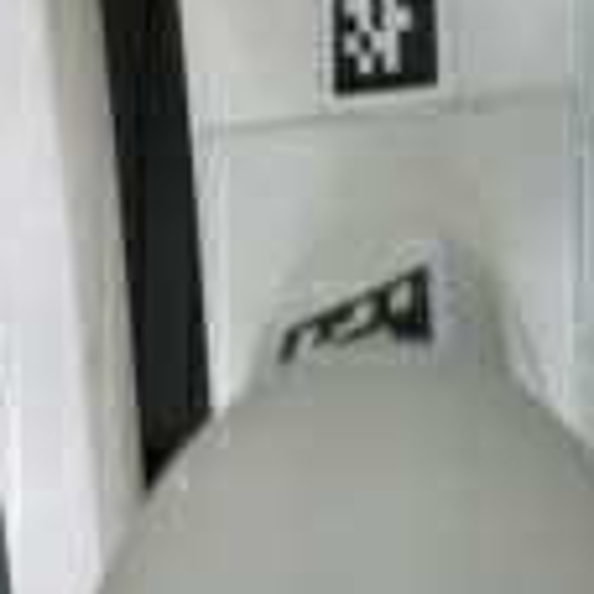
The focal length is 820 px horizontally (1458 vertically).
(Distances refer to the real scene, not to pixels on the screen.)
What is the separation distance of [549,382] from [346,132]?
37 mm

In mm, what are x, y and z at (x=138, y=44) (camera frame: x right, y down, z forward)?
(-35, -32, 185)

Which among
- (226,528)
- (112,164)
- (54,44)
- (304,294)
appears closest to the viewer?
(226,528)

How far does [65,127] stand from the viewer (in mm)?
162

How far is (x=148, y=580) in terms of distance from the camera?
0.07 meters

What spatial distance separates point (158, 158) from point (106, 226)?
15 mm

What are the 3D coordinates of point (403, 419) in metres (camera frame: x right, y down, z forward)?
(0.009, 0.006, 0.073)

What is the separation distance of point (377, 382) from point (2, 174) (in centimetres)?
10.9

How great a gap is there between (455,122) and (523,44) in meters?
0.05

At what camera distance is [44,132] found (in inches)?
6.26

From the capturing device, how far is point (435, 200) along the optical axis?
119 millimetres

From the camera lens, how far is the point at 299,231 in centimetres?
12.2

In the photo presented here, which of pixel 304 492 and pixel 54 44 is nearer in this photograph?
pixel 304 492

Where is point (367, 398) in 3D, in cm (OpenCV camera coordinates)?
(0.6, 0.5, 7.4)

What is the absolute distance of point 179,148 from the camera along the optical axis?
18.8cm

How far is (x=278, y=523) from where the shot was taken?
6.9 cm

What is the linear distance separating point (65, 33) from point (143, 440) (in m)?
0.06

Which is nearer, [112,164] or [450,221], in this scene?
[450,221]

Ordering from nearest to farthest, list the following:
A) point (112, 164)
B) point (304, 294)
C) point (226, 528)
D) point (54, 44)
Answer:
1. point (226, 528)
2. point (304, 294)
3. point (54, 44)
4. point (112, 164)

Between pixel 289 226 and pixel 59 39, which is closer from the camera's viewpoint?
pixel 289 226

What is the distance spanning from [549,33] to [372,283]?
70 mm

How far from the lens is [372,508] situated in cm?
6.8

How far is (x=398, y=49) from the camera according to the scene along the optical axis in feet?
0.52
